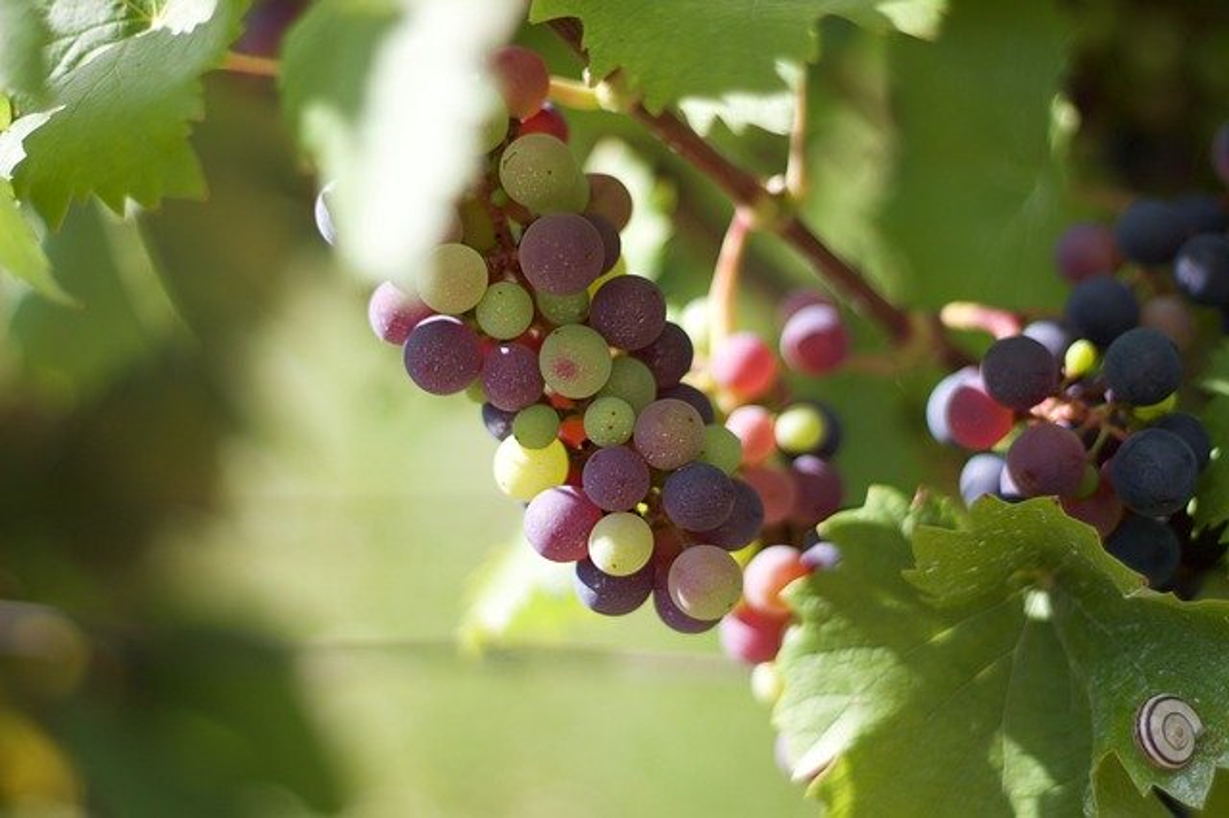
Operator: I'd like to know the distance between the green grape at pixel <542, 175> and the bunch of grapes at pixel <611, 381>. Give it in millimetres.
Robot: 36 millimetres.
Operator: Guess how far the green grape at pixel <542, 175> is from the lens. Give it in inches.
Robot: 13.8 inches.
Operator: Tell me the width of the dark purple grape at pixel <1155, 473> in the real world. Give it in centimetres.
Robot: 1.4 centimetres.
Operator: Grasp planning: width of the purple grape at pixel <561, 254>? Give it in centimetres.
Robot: 1.3 centimetres.
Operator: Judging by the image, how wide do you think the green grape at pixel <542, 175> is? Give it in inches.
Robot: 0.6 inches.
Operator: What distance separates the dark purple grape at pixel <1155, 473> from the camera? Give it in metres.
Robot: 0.358 metres.
